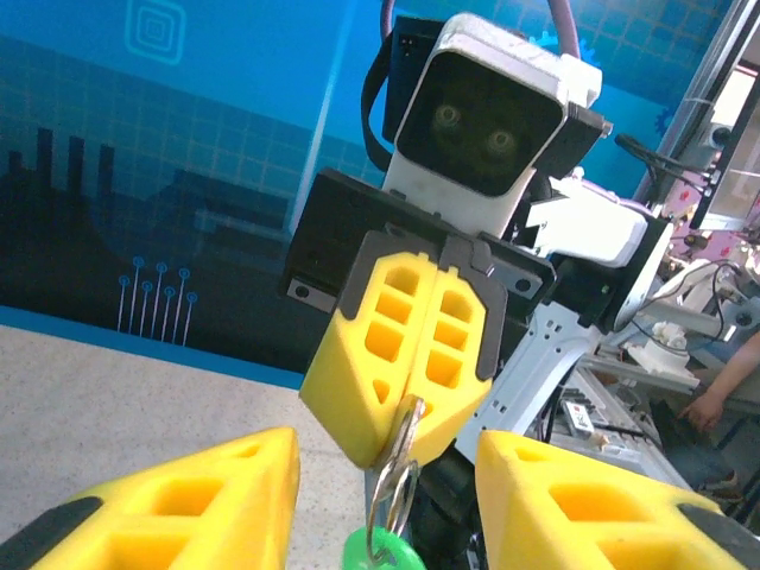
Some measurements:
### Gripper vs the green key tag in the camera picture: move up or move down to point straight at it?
Down, in its own frame.

